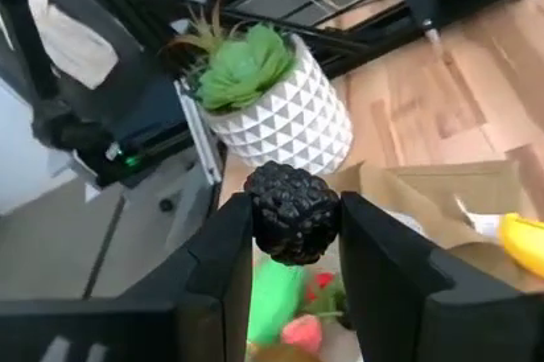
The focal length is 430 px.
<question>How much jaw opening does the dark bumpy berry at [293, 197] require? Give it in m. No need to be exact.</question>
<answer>Approximately 0.03 m.</answer>
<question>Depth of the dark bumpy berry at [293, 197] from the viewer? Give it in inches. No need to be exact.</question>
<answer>Approximately 4 in.</answer>
